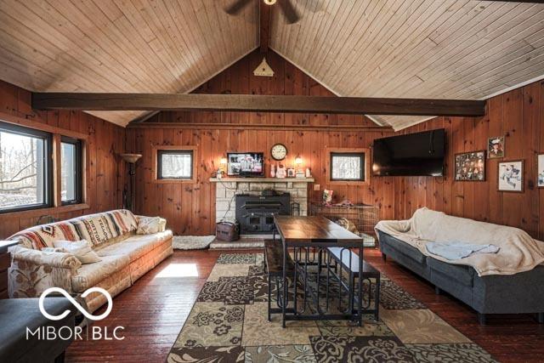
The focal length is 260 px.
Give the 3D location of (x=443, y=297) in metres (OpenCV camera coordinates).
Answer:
(2.01, 1.37, 3.01)

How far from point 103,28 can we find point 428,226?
5.11 metres

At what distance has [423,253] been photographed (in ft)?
10.5

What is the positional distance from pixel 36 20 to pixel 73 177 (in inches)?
101

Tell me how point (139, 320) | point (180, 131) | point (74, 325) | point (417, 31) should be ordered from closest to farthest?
1. point (74, 325)
2. point (139, 320)
3. point (417, 31)
4. point (180, 131)

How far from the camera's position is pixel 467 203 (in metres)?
3.80

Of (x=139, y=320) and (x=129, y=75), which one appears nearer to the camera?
(x=139, y=320)

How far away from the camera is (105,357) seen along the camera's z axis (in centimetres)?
200

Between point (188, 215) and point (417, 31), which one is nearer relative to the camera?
point (417, 31)

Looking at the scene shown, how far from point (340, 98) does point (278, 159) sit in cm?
251

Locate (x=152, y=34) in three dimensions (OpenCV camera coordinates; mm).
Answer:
(-1561, -1922, 3340)

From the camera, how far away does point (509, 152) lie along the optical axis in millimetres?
3148

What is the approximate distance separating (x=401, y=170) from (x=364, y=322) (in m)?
3.18

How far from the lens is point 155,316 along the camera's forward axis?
101 inches

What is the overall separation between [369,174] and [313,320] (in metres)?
4.15

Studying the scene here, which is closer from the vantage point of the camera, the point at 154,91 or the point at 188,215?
the point at 154,91

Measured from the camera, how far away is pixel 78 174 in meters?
4.30

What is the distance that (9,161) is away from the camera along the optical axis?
313 centimetres

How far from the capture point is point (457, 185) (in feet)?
13.1

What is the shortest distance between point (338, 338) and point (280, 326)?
527 mm

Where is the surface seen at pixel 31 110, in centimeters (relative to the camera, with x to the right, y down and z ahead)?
(-307, -91, 327)

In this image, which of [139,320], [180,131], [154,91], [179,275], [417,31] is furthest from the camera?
[180,131]

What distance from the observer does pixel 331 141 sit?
584 cm
